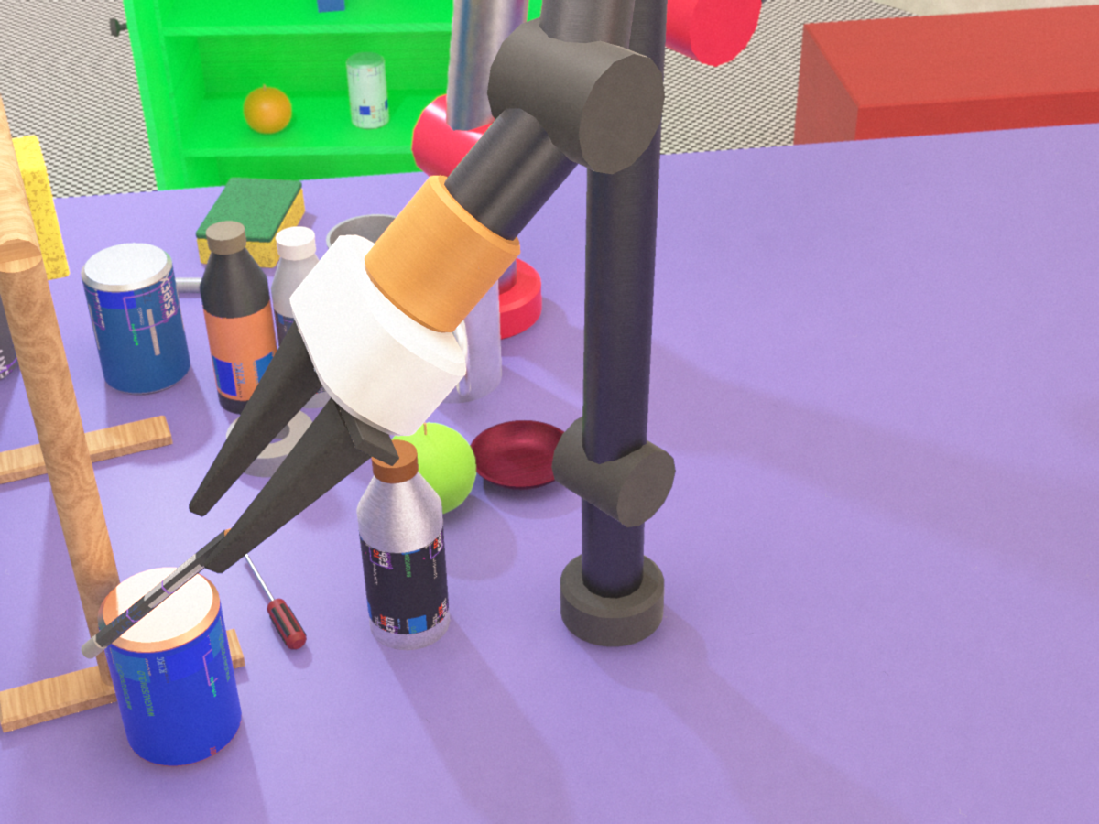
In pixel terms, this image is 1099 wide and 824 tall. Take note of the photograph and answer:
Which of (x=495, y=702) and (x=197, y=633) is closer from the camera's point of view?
(x=197, y=633)

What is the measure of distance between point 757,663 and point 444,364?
44.1cm

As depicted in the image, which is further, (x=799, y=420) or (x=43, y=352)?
(x=799, y=420)

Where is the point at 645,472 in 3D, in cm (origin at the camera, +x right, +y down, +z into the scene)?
(6.1, 3.9, 99.9)

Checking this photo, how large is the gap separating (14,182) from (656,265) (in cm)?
70.9

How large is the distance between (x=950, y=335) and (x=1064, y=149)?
404mm

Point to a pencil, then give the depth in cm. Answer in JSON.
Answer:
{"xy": [150, 600], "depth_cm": 79.8}

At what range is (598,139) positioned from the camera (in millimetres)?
692

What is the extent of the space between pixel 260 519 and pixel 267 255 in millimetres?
771

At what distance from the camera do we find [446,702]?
103.8 cm

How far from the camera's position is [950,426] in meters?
1.27

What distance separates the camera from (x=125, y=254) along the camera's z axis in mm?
1300

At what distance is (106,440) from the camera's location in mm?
1256

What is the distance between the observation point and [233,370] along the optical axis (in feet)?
4.18

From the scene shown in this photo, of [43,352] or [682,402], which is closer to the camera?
[43,352]

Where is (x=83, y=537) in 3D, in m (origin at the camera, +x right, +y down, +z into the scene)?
(-0.286, 0.077, 0.961)

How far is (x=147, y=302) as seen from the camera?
4.184 ft

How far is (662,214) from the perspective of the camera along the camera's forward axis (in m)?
1.56
